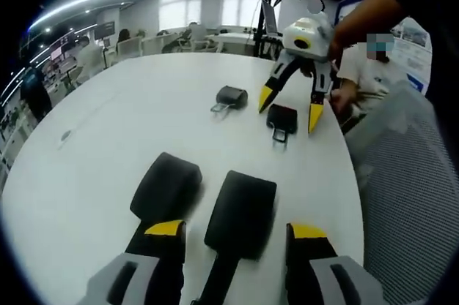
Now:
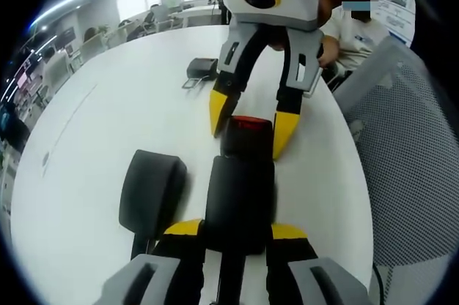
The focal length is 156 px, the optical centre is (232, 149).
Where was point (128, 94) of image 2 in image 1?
[159, 104]
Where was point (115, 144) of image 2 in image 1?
[140, 144]
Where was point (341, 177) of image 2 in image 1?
[339, 210]
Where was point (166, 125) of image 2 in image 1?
[190, 139]
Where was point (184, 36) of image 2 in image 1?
[218, 60]
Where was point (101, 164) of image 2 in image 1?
[123, 157]
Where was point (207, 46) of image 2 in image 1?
[239, 76]
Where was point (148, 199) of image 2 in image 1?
[163, 194]
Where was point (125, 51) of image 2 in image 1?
[160, 62]
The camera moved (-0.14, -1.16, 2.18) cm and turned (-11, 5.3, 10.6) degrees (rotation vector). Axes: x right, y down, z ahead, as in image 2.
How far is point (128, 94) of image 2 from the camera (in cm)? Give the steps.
In image 1: (159, 104)
Lens distortion: too large to triangulate
Estimated depth ≈ 22.5 cm
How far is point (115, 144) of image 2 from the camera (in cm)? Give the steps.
In image 1: (140, 144)
Lens distortion: too large to triangulate
Estimated depth ≈ 16.5 cm
